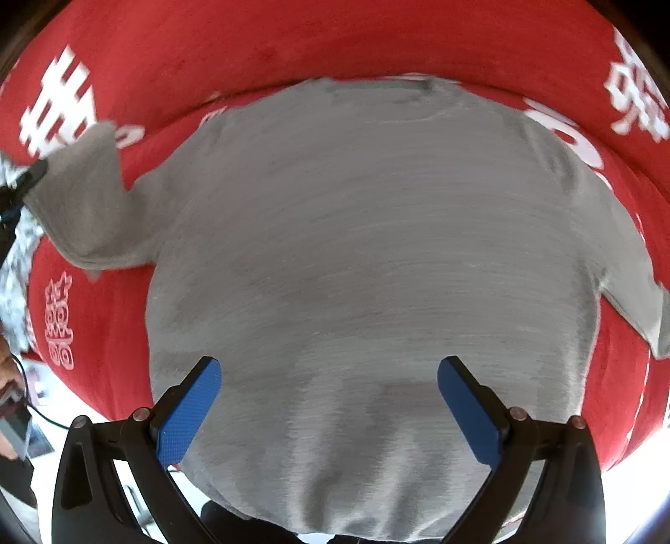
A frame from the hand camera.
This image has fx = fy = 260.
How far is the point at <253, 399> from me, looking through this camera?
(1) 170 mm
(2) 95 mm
(1) 170 mm

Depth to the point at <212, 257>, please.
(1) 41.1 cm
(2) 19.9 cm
(2) 19.9 cm

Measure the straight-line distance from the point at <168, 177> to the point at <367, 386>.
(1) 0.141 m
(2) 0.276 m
(2) 0.276 m

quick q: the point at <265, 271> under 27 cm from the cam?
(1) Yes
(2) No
(1) Yes

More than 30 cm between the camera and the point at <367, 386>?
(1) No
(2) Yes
(1) No

